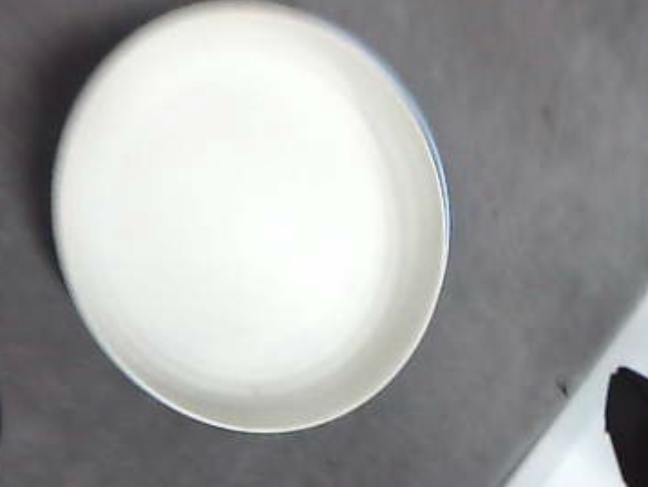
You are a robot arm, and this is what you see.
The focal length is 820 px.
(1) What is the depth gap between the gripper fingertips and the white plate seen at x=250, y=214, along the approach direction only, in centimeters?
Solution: 27.9
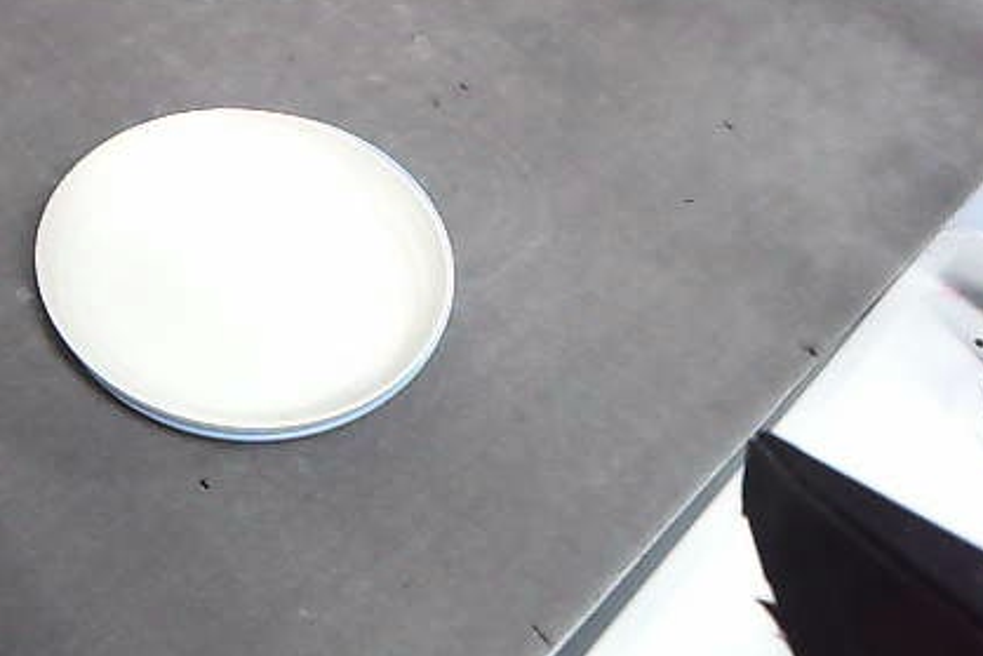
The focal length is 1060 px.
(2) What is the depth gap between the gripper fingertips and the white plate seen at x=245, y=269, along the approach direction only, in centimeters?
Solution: 40.2
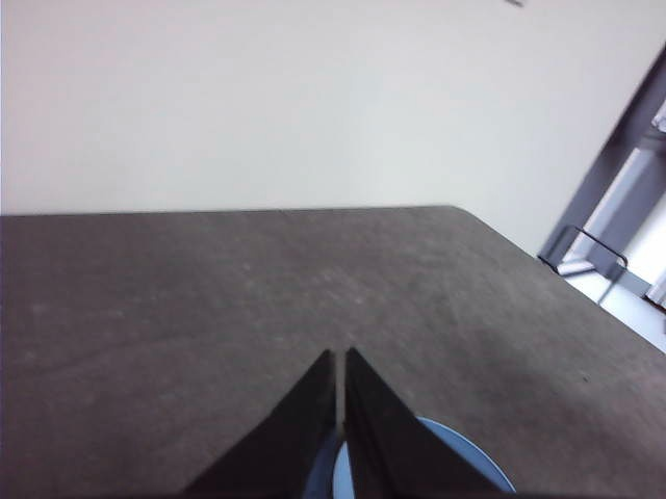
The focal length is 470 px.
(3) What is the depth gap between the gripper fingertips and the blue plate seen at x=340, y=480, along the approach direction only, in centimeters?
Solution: 22.8
